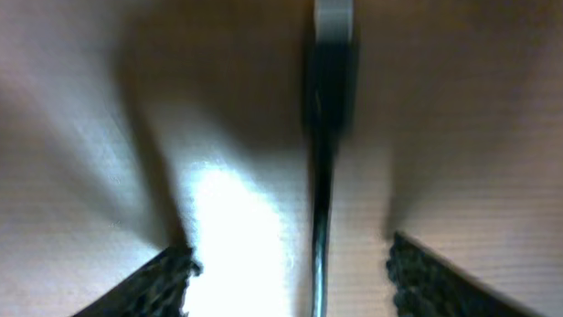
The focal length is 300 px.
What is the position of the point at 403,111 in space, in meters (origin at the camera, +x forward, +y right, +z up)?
(0.081, 0.033, 0.013)

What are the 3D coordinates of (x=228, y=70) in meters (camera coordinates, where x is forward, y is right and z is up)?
(0.070, -0.013, 0.021)

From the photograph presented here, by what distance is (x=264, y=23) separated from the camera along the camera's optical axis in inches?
2.62

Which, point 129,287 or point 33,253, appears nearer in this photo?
point 129,287

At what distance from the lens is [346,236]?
0.10 meters

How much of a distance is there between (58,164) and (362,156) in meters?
0.08

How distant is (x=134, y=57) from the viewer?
0.07 metres

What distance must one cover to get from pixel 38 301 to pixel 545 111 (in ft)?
0.56

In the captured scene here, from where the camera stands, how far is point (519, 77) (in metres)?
0.08

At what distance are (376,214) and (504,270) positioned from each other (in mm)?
68

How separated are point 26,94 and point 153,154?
0.03 m

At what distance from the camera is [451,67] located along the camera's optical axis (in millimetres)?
77

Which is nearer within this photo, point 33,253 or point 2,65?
point 2,65

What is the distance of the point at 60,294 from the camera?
0.315 ft

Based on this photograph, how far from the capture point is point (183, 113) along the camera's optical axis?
2.90 inches

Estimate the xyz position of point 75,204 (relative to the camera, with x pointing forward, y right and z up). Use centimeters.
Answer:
(8.2, -5.8, -1.3)

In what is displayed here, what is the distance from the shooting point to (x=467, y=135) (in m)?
0.09

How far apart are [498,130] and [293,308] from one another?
0.09 metres

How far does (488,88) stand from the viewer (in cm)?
8.1
